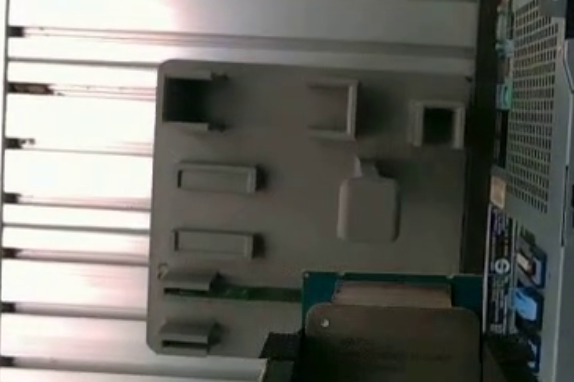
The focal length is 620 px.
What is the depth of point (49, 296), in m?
0.446
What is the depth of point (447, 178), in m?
0.434
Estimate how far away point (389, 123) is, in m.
0.433
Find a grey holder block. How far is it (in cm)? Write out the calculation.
Pixel: (368, 197)
Opposite edges: (338, 199), (398, 203)
Apparent span = √((398 − 338)² + (203 − 199)²) = 60 px
Actual span ≈ 2.8 cm
Depth = focal length × actual span / apparent span = 620 × 2.8 / 60 = 28.9 cm
